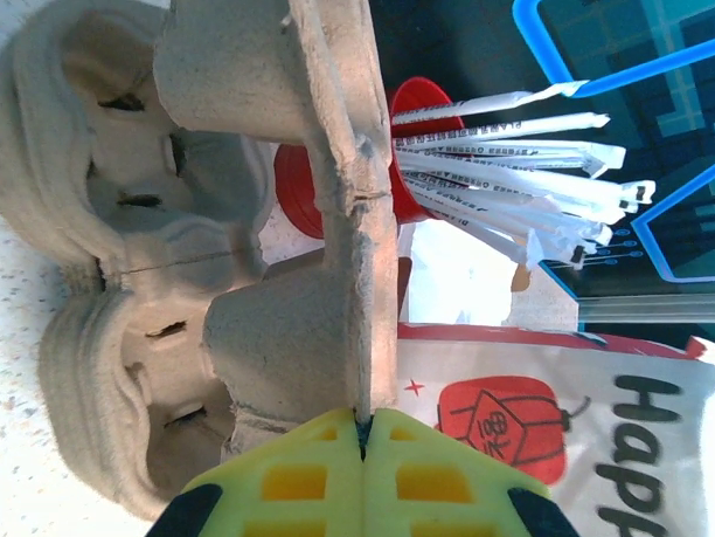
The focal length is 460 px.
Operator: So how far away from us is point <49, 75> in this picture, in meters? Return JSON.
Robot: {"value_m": 0.156}
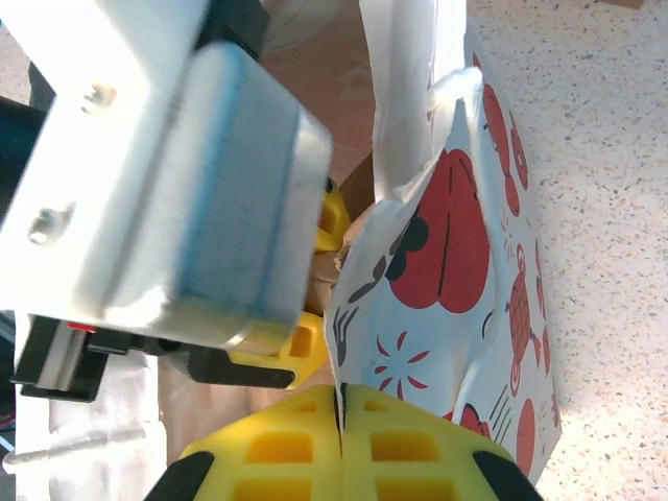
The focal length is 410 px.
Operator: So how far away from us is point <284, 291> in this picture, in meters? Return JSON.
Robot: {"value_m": 0.058}
